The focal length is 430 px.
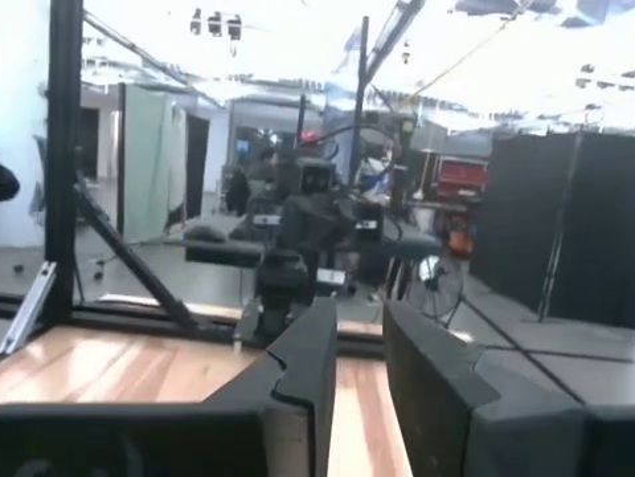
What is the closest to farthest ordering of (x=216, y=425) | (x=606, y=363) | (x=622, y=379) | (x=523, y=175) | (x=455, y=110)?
1. (x=216, y=425)
2. (x=622, y=379)
3. (x=606, y=363)
4. (x=523, y=175)
5. (x=455, y=110)

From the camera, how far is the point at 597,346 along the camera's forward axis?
11.581 ft

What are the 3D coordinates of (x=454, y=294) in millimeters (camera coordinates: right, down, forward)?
(1230, 505, 3837)

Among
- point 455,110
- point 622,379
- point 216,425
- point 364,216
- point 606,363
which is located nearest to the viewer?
point 216,425

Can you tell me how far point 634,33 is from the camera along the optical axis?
425.3 centimetres

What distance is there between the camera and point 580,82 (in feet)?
14.71

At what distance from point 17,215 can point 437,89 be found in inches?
173.94

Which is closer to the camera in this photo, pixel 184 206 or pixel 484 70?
pixel 484 70

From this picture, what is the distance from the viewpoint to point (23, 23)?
3.66 meters

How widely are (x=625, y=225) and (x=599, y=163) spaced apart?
59.4 centimetres

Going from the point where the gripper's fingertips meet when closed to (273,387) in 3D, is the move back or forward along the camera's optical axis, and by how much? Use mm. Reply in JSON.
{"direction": "back", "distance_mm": 47}

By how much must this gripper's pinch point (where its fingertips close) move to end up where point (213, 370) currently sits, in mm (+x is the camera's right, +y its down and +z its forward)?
(-165, 176, 525)

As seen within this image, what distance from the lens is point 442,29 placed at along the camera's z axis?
4.58m

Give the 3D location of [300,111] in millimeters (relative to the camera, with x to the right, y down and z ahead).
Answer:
(-181, -1393, 4739)

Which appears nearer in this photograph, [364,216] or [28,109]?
[364,216]

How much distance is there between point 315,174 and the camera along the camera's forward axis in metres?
0.57

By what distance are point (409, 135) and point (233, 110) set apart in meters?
3.55

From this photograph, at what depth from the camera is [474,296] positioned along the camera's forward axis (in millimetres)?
4662

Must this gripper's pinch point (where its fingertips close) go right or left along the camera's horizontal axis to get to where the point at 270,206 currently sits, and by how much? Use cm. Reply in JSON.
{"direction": "left", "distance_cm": 6.9}

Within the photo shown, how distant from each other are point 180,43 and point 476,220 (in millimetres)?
3932

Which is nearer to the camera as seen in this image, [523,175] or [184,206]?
[523,175]

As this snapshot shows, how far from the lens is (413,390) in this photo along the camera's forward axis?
82 millimetres

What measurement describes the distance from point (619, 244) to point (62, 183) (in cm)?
436.8

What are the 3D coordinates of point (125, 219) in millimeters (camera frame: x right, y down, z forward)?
(-1971, -196, 4388)

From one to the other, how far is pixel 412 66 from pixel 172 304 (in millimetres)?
4650

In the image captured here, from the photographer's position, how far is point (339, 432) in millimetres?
519

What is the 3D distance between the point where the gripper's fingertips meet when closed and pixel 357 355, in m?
0.66
